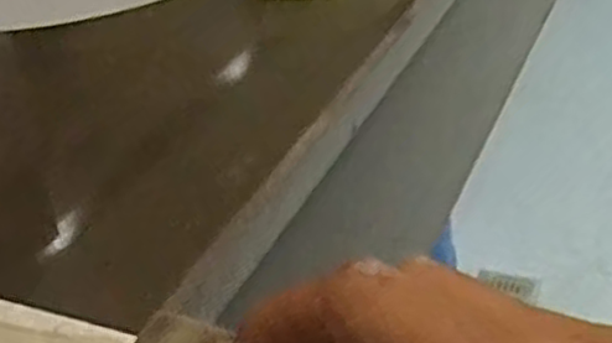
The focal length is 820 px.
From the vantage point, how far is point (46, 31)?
0.497m

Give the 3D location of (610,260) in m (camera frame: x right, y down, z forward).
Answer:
(0.519, 0.152, 1.411)

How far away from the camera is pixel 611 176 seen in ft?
5.098

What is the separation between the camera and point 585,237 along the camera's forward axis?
1.440 metres

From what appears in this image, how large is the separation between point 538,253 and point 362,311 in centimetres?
135.4

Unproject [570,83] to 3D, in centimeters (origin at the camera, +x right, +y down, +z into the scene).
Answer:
(58.0, -19.3, 180.1)

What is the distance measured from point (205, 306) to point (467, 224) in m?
1.281

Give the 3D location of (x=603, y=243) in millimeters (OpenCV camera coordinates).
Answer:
(517, 124, 1433)

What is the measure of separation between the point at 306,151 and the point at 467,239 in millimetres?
1224

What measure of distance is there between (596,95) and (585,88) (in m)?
0.029

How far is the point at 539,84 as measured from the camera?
5.717ft

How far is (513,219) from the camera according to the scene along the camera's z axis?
1.470 metres

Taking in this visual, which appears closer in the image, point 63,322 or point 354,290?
point 354,290

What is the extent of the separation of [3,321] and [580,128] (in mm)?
1548

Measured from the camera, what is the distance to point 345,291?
0.172 meters

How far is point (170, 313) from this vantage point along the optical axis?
0.242 meters

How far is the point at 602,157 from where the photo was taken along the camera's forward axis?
1.596m

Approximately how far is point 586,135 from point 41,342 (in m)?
1.532

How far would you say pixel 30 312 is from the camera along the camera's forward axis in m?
0.249
